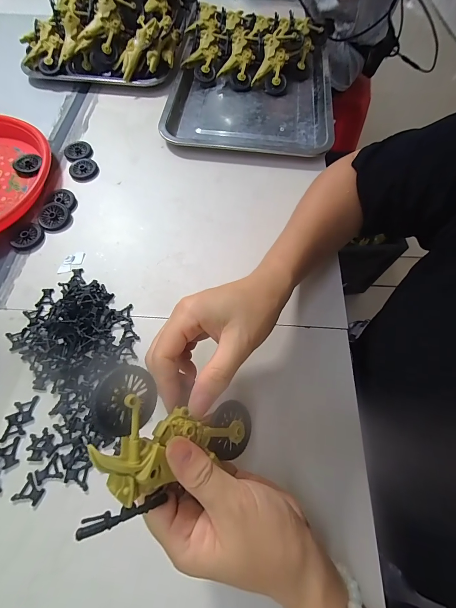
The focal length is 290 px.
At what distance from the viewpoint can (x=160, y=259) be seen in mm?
347

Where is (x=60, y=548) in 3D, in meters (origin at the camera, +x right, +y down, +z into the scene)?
(-0.131, 0.187, 0.253)

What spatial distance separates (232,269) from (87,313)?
16.6cm

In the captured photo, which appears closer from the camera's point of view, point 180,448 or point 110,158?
point 180,448

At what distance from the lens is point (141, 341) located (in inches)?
12.16

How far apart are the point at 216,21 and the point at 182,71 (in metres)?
0.171

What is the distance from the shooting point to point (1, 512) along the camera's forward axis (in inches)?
10.18

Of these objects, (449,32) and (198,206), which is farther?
(449,32)

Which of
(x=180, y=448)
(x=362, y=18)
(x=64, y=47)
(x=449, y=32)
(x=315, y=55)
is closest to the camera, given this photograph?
(x=180, y=448)

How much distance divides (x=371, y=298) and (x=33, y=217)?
46.06 inches

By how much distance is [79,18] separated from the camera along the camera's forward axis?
0.432 m

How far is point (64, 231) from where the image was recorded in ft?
1.179

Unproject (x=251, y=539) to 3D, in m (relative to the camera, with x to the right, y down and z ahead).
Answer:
(0.013, 0.125, 0.173)

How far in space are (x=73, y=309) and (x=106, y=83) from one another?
42.1 cm

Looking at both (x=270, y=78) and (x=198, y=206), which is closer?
(x=198, y=206)

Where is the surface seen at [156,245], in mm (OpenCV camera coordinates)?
(-90, -76, 354)

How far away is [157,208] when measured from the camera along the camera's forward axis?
378mm

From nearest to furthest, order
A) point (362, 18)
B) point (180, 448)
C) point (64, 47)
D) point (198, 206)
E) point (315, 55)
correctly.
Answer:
point (180, 448) < point (198, 206) < point (64, 47) < point (315, 55) < point (362, 18)

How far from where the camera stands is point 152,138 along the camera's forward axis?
16.81 inches

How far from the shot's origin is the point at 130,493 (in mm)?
167

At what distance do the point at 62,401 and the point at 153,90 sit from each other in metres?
0.495

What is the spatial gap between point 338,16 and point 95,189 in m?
0.859

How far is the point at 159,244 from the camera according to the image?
354 millimetres
